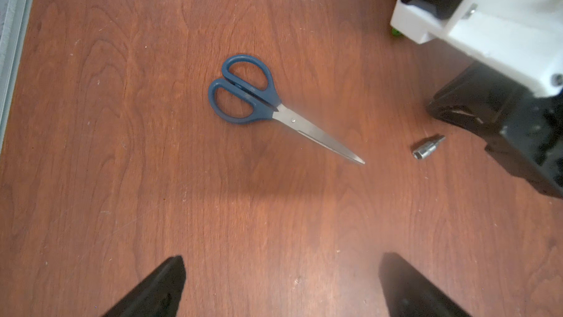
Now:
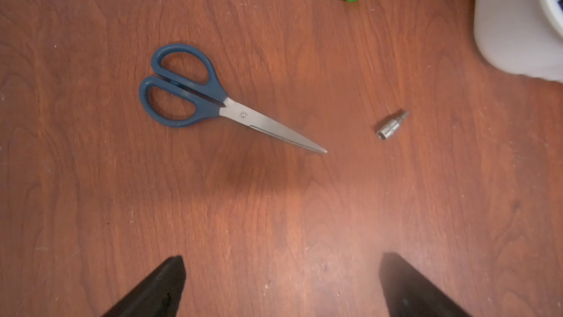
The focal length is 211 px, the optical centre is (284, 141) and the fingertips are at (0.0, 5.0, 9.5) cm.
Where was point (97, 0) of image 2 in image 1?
[184, 14]
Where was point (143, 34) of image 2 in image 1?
[216, 44]
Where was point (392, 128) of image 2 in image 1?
[429, 149]
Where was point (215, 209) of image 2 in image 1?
[258, 201]
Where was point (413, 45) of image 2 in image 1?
[452, 78]
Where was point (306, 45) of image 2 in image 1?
[353, 68]
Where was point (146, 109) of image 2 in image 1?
[211, 105]
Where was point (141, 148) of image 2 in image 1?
[201, 138]
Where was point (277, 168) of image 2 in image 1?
[317, 172]
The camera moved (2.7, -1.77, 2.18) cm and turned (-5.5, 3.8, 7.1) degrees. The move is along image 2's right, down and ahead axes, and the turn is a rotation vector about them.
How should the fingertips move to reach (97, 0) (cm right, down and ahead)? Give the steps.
Same point in image 1: (184, 14)
Lens distortion: small
Without the rotation = (184, 14) rotated by (5.5, -3.8, -7.1) degrees = (141, -5)
Disparity in x = 141 − 97 = 44 px
Pixels from centre = 141 − 284 = -143 px
Depth = (focal length × move right − pixels from centre × move ahead) ÷ disparity = (211 × 2.7 − (-143) × 2.18) ÷ 44 = (569.7 − (-311.74)) ÷ 44 = 881.44 ÷ 44 = 20.0 cm
Right of the camera ≈ -17.8 cm
Down from the camera ≈ -12.6 cm
From the fingertips = (right, down, depth) − fingertips = (-17.8, -12.6, 20.0) − (0.0, 5.0, 9.5) = (-17.8, -17.6, 10.5) cm
Between the fingers? no
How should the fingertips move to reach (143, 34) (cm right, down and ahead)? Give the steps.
Same point in image 1: (216, 44)
Lens distortion: small
Without the rotation = (216, 44) rotated by (5.5, -3.8, -7.1) degrees = (183, 26)
Disparity in x = 183 − 143 = 40 px
Pixels from centre = 183 − 284 = -101 px
Depth = (focal length × move right − pixels from centre × move ahead) ÷ disparity = (211 × 2.7 − (-101) × 2.18) ÷ 40 = (569.7 − (-220.18)) ÷ 40 = 789.88 ÷ 40 = 19.7 cm
Right of the camera ≈ -13.2 cm
Down from the camera ≈ -9.4 cm
From the fingertips = (right, down, depth) − fingertips = (-13.2, -9.4, 19.7) − (0.0, 5.0, 9.5) = (-13.2, -14.4, 10.2) cm
Between the fingers? no
